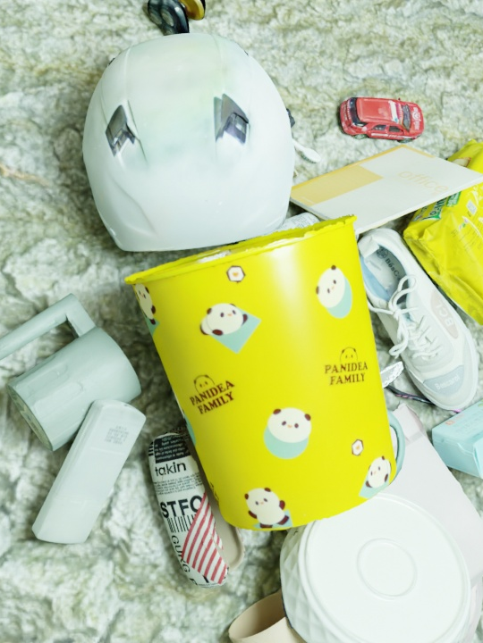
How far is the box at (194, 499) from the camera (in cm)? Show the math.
Edge pixels: (153, 439), (225, 582)
Physical span across the line of sight: about 16.7 cm
Apparent span = sqrt((225 - 153)^2 + (582 - 439)^2) = 160 px
Focal length: about 820 px
Depth = focal length * physical span / apparent span = 820 * 16.7 / 160 = 85.6 cm
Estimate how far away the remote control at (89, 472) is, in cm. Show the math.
Edge pixels: (124, 402), (55, 543)
Physical span across the line of sight: about 15.2 cm
Apparent span = sqrt((124 - 55)^2 + (543 - 402)^2) = 157 px
Depth = focal length * physical span / apparent span = 820 * 15.2 / 157 = 79.4 cm
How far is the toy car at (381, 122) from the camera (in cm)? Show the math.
Edge pixels: (338, 114), (424, 123)
Physical span across the line of sight: about 11.1 cm
Apparent span = sqrt((424 - 338)^2 + (123 - 114)^2) = 86 px
Depth = focal length * physical span / apparent span = 820 * 11.1 / 86 = 105.8 cm
